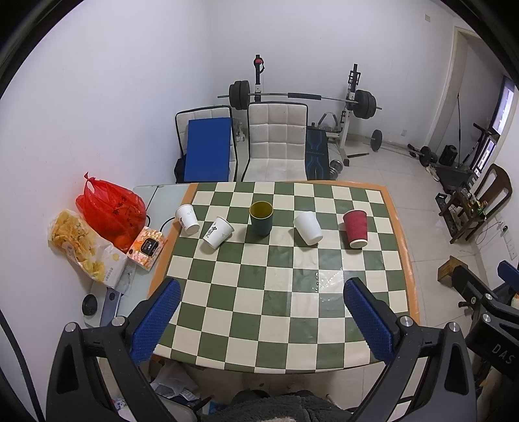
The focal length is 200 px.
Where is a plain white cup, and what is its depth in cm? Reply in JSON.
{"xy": [307, 224], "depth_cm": 59.2}
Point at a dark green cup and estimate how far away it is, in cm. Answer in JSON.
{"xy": [262, 211], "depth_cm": 61.5}
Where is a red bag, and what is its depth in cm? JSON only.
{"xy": [112, 210], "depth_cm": 54.3}
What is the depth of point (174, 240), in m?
0.646
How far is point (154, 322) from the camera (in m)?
0.081
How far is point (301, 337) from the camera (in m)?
0.451
